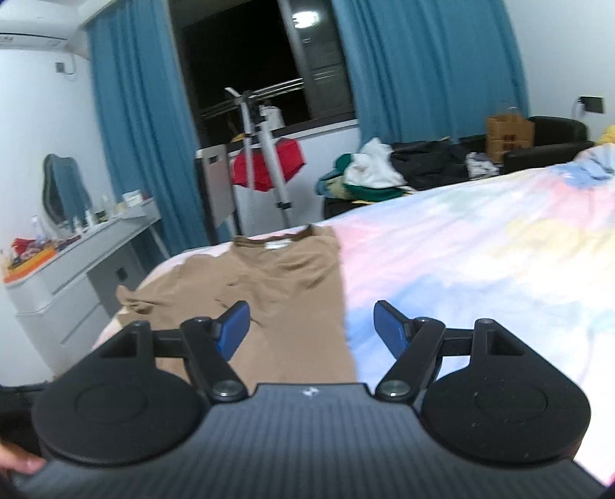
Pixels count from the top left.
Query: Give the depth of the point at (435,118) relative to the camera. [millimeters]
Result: approx. 1665 millimeters
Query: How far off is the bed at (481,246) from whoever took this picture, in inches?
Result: approx. 18 inches
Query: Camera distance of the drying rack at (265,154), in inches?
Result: approx. 48 inches
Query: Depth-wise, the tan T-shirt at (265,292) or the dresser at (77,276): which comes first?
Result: the tan T-shirt
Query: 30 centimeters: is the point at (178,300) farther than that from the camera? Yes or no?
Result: yes
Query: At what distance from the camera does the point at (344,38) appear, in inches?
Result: approx. 55 inches
